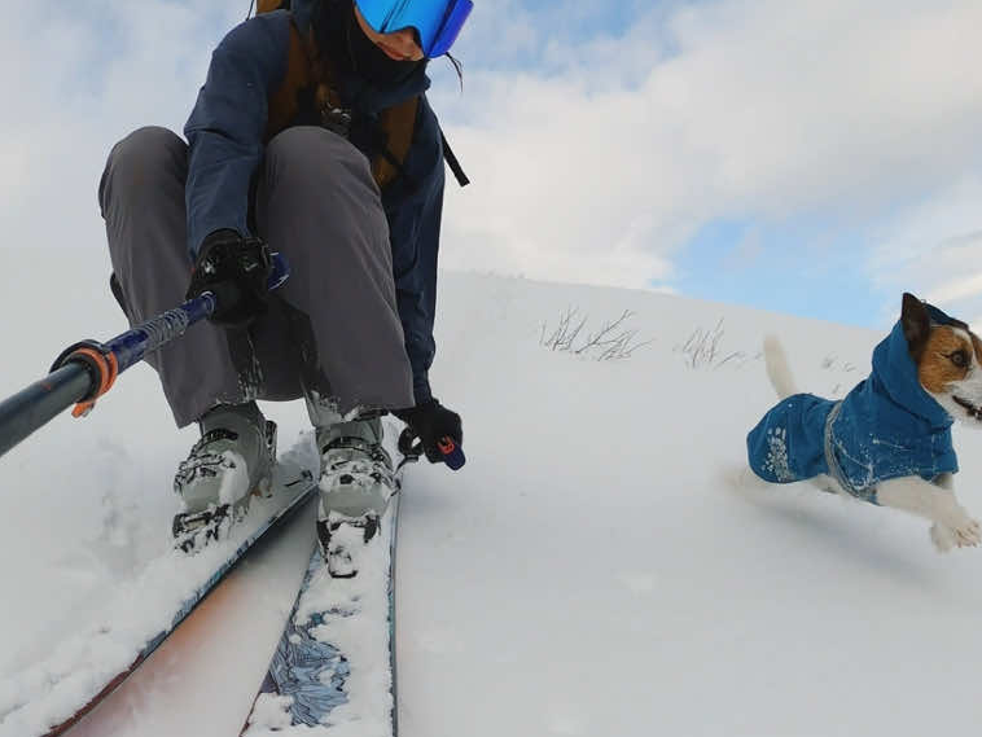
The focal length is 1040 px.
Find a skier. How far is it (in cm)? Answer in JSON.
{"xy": [315, 202], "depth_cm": 154.0}
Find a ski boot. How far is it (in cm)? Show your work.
Position in the image: (351, 486)
Opposite edges: (347, 577), (353, 417)
Span in pixels = sqrt((353 - 347)^2 + (577 - 417)^2) = 160 px
Actual span: about 22.8 cm
Depth = focal length * actual span / span in pixels = 1040 * 22.8 / 160 = 148.2 cm
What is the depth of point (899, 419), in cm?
175.8
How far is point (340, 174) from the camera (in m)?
1.559
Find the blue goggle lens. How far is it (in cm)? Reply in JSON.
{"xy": [410, 1], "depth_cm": 162.6}
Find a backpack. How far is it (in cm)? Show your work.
Position in the image: (323, 96)
Opposite edges: (249, 3), (461, 185)
Span in pixels = sqrt((461 - 249)^2 + (185 - 3)^2) = 279 px
Actual span: about 46.5 cm
Depth = focal length * actual span / span in pixels = 1040 * 46.5 / 279 = 173.3 cm
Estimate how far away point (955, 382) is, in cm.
173.7
